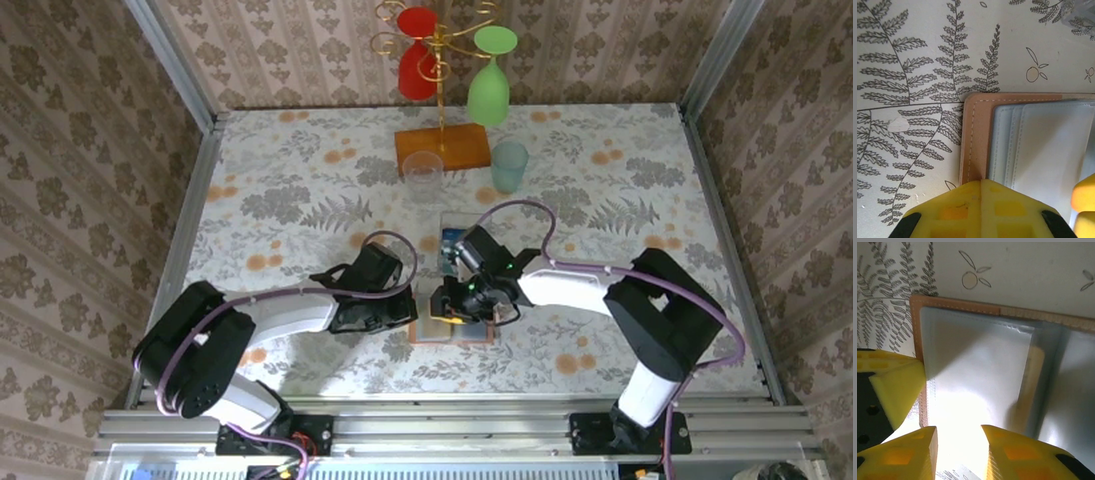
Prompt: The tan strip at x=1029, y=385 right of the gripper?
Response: yes

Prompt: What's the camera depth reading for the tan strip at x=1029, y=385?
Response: ~8.7 centimeters

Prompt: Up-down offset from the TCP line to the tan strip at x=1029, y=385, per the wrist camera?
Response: up by 2.5 centimeters

